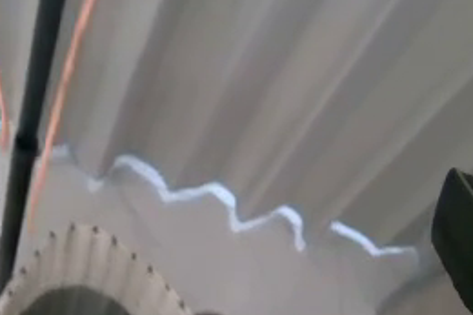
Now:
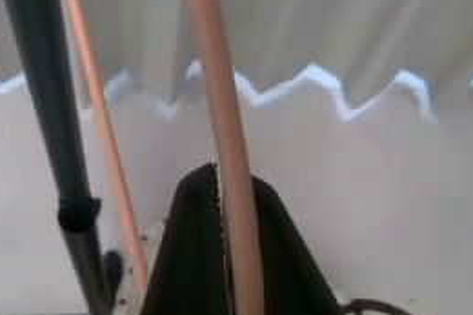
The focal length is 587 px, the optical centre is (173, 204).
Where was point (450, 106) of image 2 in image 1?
[315, 242]
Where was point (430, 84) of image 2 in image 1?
[304, 222]
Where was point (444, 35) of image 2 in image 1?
[316, 181]
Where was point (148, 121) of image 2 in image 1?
[73, 189]
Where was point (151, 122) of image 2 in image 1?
[75, 191]
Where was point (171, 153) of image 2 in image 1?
[85, 219]
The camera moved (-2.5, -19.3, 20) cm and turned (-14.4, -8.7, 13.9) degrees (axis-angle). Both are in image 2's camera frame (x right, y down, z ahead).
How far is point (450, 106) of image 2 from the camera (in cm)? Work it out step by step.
In image 1: (315, 242)
Lens distortion: small
With the camera's turn undone = (315, 242) rotated by (14.4, 8.7, -13.9) degrees = (405, 43)
Parallax in y = 43 − 106 = -63 px
Pixels from centre = 43 − 204 = -161 px
Depth = (focal length × move down − pixels from centre × move ahead) / parallax = (587 × (-19.3) − (-161) × 20) / (-63) = (-11329.1 − (-3220)) / (-63) = -8109.1 / (-63) = 128.7 cm
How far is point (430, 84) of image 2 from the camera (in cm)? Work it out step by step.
In image 1: (304, 222)
Lens distortion: small
With the camera's turn undone = (304, 222) rotated by (14.4, 8.7, -13.9) degrees = (389, 24)
Parallax in y = 24 − 84 = -60 px
Pixels from centre = 24 − 204 = -180 px
Depth = (focal length × move down − pixels from centre × move ahead) / parallax = (587 × (-19.3) − (-180) × 20) / (-60) = (-11329.1 − (-3600)) / (-60) = -7729.1 / (-60) = 128.8 cm
